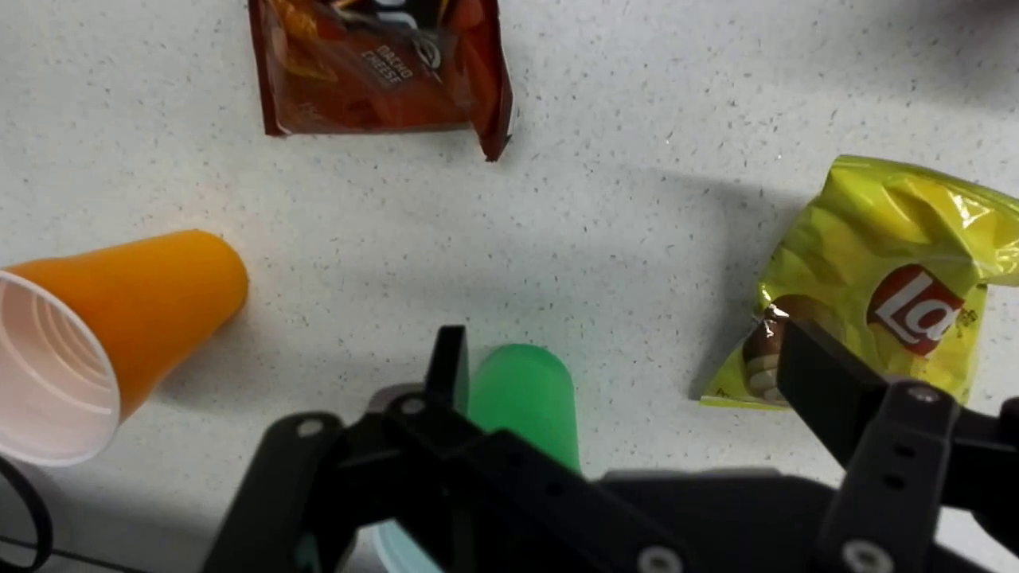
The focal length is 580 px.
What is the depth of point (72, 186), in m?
0.340
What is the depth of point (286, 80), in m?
0.264
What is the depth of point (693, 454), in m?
0.334
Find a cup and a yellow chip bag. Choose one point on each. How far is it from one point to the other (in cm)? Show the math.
Cup: pixel (111, 311), depth: about 24.0 cm
Yellow chip bag: pixel (900, 243), depth: about 21.8 cm
Gap in the image plane: about 31.0 cm
Depth gap = 24.0 - 21.8 = 2.2 cm
Straight-line distance = sqrt(gap in the image plane^2 + depth gap^2) = sqrt(31.0^2 + 2.2^2) = 31.1 cm
